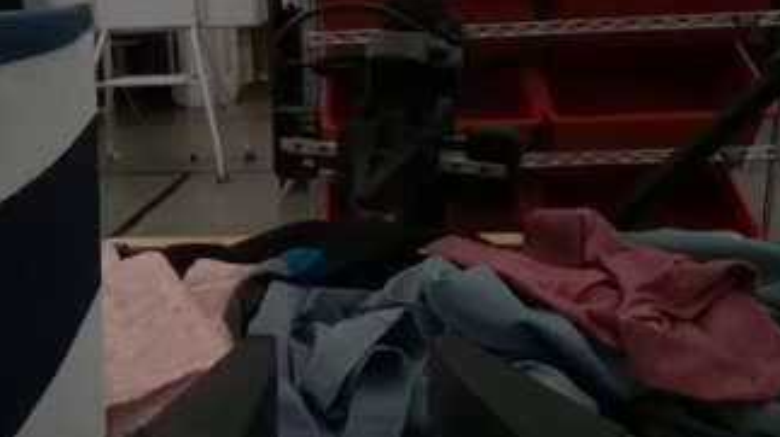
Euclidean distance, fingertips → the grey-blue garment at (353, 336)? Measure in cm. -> 34.0 cm from the fingertips.
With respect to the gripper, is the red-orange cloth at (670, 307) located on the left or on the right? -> Looks like right.
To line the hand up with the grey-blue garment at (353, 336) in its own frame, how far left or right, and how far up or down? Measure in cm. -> Move the gripper 2.4 cm to the right and 14.9 cm down.
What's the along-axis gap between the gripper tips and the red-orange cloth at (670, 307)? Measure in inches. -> I'd say 12.0 in.
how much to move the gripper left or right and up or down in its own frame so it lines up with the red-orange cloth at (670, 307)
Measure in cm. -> The sideways and vertical offset from the gripper's axis to the red-orange cloth at (670, 307) is 20.2 cm to the right and 13.1 cm down.
